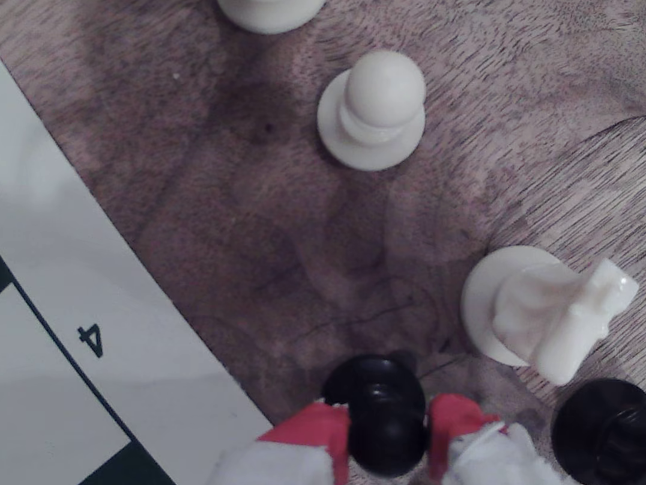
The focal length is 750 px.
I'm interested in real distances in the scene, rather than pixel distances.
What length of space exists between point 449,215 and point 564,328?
0.04 m

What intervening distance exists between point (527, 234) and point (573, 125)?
2.4 cm

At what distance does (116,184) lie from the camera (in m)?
0.13

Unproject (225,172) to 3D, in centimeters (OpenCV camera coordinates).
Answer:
(-1.8, -1.3, 13.3)

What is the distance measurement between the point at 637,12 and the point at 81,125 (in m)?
0.12

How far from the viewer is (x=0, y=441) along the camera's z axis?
129 millimetres

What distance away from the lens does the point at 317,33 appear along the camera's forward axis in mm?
135

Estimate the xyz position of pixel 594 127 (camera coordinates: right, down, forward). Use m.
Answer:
(0.053, -0.023, 0.136)

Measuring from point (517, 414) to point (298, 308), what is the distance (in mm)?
46

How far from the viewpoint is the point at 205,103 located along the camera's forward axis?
133mm

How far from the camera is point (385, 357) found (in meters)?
0.13

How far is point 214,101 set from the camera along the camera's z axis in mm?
133

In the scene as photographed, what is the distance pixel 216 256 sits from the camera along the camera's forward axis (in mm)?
132

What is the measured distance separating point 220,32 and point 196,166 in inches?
1.03

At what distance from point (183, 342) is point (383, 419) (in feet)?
0.13

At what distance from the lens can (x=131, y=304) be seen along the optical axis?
0.428 ft

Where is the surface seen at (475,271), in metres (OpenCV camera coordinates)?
(0.027, 0.005, 0.131)

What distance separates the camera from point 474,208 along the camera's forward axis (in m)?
0.13
